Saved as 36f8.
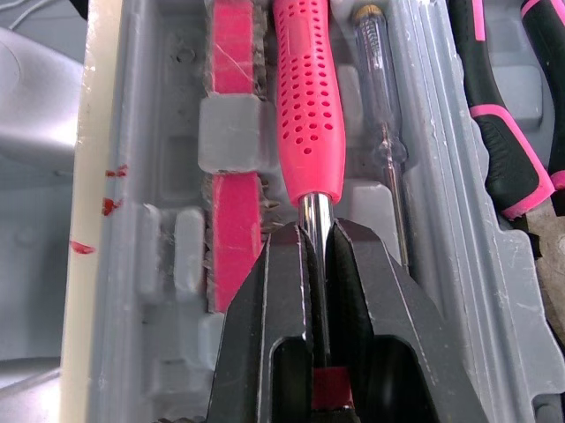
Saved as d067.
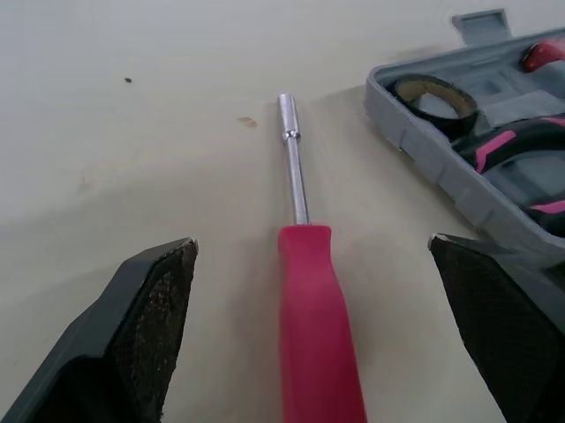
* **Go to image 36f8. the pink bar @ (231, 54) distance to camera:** 13 centimetres
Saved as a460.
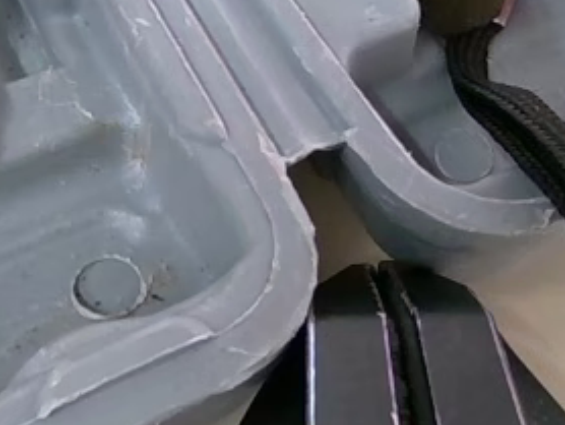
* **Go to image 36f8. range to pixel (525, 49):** 14 centimetres
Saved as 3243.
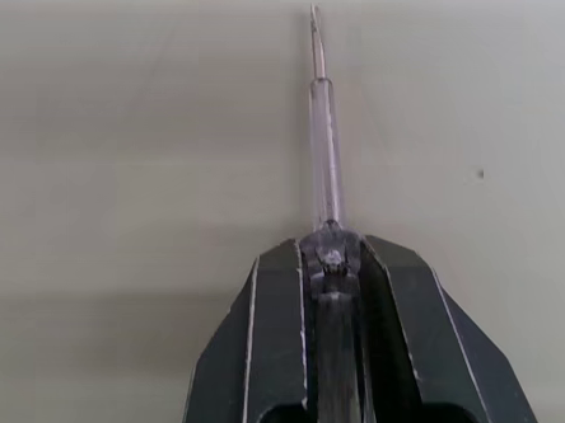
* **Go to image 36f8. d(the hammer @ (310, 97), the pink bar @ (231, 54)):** 4 centimetres
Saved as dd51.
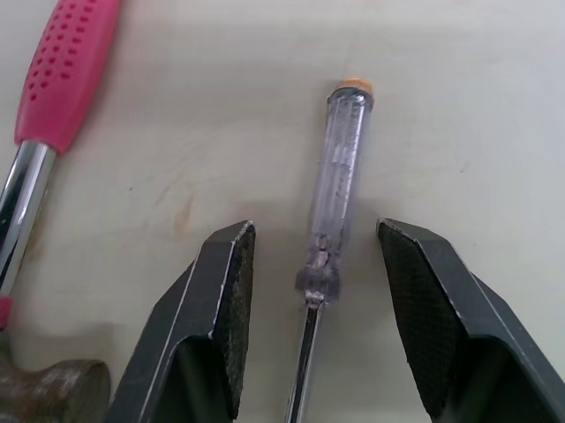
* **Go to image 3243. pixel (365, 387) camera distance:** 8 centimetres
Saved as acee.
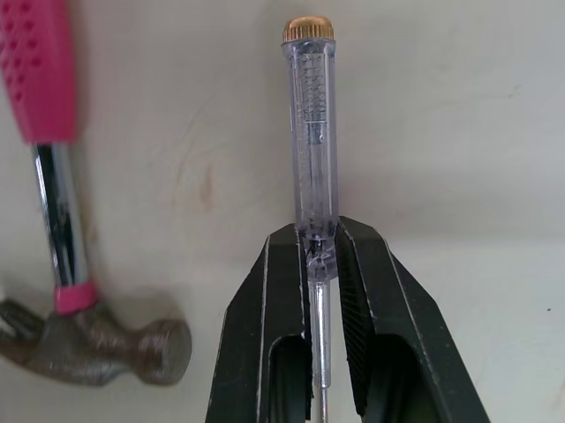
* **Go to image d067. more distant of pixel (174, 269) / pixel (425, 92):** pixel (425, 92)
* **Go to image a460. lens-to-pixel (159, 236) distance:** 9 centimetres
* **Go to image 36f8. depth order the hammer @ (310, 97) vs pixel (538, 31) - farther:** pixel (538, 31)
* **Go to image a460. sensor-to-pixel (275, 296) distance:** 8 centimetres
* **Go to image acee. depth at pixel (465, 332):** 11 centimetres
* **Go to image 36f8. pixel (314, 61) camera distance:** 12 centimetres
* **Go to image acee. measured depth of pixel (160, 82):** 10 centimetres
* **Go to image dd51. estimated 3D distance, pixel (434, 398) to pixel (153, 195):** 9 centimetres
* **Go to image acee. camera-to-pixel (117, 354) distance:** 11 centimetres
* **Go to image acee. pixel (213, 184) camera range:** 11 centimetres
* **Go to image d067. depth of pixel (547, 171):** 15 centimetres
